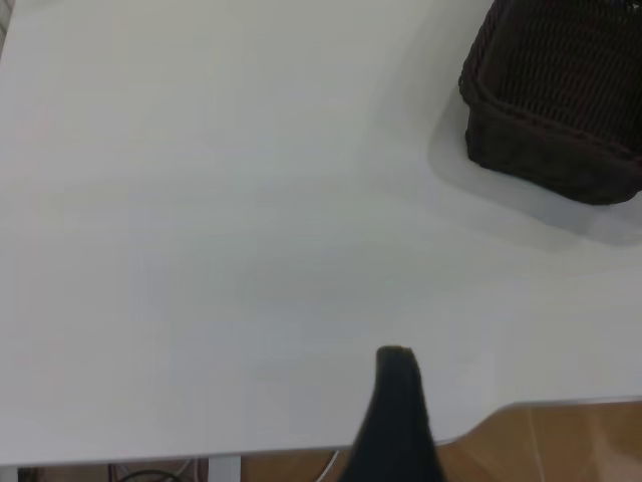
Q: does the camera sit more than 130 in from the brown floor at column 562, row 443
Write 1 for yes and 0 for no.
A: 0
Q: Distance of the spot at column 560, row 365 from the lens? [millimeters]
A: 485 mm
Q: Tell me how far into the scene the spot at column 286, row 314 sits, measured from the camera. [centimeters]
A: 50 cm
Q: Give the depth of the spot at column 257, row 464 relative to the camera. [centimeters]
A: 128 cm
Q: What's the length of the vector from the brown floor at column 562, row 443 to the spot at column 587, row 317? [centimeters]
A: 99 cm
